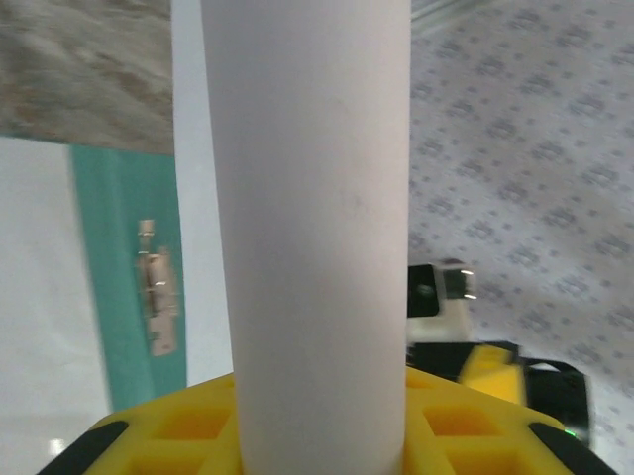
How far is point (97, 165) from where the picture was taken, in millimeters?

355 mm

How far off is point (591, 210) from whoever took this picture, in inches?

24.6 in

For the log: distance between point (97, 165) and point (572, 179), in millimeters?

681 mm

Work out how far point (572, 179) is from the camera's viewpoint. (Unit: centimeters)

63.6 cm

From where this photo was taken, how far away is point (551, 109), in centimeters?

64.5 cm

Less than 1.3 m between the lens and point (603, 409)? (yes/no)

yes

